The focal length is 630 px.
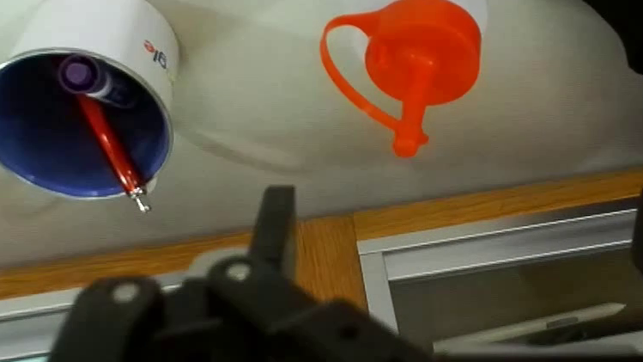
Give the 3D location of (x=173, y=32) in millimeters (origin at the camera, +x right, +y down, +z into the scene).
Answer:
(-91, -92, 387)

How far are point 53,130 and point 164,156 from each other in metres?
0.069

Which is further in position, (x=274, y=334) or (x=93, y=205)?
(x=93, y=205)

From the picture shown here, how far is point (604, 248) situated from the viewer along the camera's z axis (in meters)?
0.366

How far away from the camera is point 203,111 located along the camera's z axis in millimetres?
426

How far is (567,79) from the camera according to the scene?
43.6cm

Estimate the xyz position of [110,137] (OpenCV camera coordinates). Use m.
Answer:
(-0.114, -0.024, 0.344)

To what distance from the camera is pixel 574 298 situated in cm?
41.9

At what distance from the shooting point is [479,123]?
45.5 cm

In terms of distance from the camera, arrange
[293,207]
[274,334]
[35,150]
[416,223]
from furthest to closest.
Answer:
[416,223]
[35,150]
[293,207]
[274,334]

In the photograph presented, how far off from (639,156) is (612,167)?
0.022 meters

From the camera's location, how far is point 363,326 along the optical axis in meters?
0.094

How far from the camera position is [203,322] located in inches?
4.51

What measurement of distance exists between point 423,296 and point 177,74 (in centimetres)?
19.8

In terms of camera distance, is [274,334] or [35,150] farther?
[35,150]

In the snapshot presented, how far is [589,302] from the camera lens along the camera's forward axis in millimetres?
424

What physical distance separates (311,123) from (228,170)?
71 millimetres
